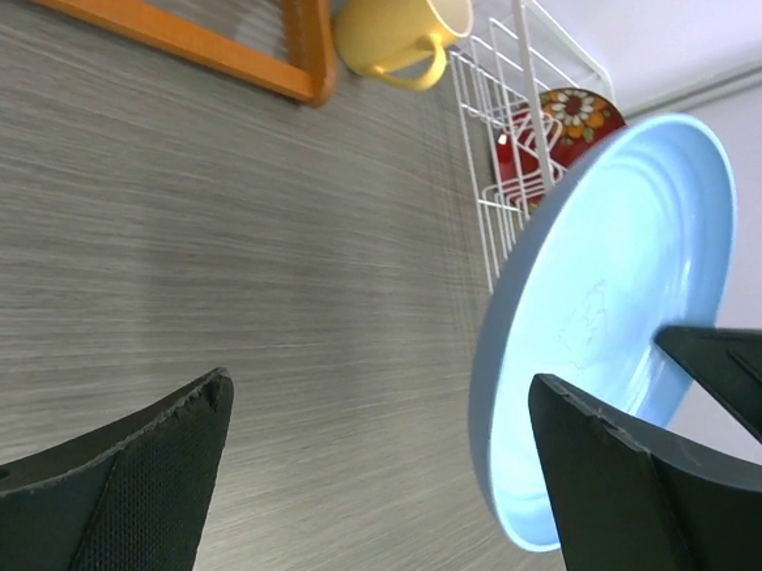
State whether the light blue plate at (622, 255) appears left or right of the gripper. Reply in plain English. That's right.
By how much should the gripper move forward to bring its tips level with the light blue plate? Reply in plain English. Roughly 9.6 centimetres.
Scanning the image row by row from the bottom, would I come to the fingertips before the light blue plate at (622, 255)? Yes.
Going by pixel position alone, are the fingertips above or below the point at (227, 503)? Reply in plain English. The fingertips appear above the point at (227, 503) in the frame.
